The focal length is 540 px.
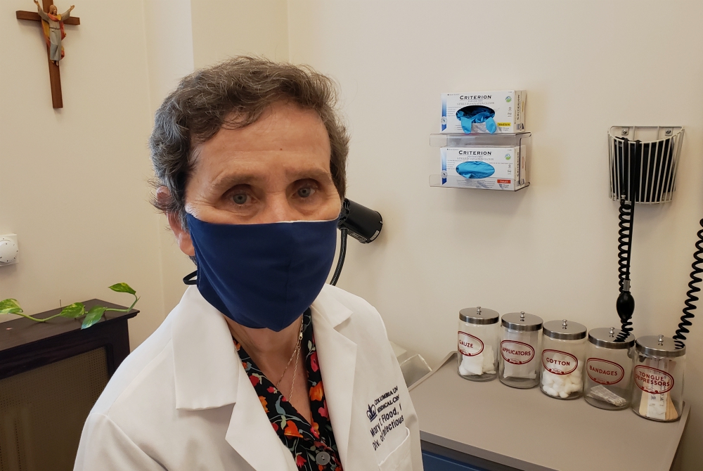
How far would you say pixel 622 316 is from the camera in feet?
4.82

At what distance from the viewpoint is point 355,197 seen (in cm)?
199

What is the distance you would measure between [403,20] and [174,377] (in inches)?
55.0

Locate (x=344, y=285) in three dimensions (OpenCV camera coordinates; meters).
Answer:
(-0.03, 0.19, 2.08)

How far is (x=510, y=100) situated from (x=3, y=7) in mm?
1506

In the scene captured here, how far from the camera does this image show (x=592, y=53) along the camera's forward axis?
148cm

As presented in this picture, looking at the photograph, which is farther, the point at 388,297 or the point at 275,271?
the point at 388,297

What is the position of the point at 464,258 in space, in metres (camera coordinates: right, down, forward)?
(0.37, 0.08, 1.78)

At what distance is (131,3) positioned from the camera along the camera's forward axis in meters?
1.90

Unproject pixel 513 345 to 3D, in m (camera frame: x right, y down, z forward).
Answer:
(0.46, 0.32, 1.54)

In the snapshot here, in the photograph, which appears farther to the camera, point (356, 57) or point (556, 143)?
point (356, 57)

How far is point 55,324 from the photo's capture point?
162cm

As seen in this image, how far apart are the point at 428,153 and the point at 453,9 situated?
45 centimetres

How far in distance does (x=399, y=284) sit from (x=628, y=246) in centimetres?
76

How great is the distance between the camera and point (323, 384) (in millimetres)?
999

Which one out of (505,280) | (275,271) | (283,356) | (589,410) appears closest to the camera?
(275,271)

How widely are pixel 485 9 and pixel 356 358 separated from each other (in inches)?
45.2

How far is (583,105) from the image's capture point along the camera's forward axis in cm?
151

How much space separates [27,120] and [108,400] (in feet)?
3.99

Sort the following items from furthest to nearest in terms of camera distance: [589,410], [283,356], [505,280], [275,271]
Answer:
[505,280] → [589,410] → [283,356] → [275,271]

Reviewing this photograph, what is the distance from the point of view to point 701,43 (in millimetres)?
1347

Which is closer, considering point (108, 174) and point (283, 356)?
point (283, 356)

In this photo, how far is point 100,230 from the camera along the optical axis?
73.6 inches
